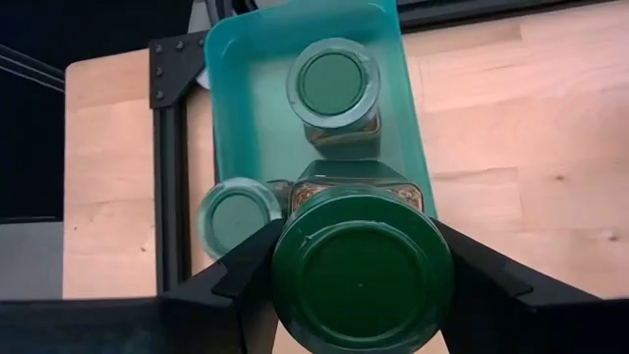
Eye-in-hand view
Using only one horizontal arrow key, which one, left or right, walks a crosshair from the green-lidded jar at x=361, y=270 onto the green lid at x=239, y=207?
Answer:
Left.
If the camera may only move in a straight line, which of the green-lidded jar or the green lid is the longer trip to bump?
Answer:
The green lid.
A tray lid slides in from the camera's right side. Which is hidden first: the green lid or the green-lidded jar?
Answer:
The green-lidded jar.
